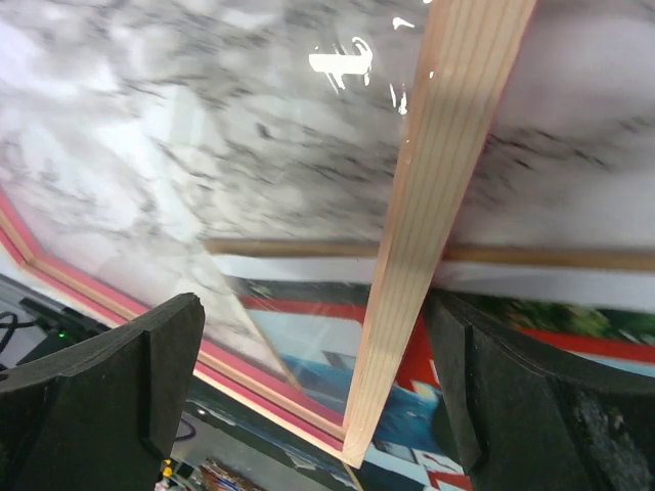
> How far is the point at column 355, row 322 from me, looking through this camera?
18.5 cm
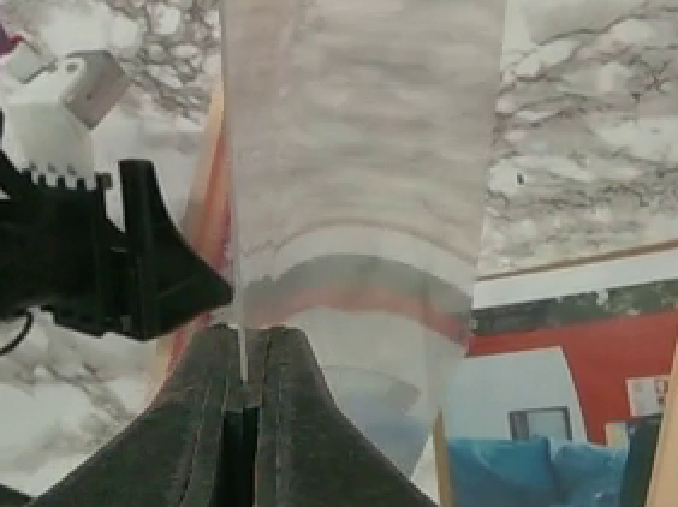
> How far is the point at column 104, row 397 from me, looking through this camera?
65.9 cm
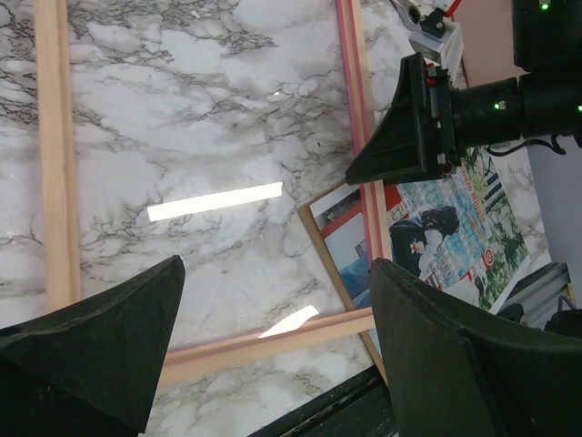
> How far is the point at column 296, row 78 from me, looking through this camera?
40.1 cm
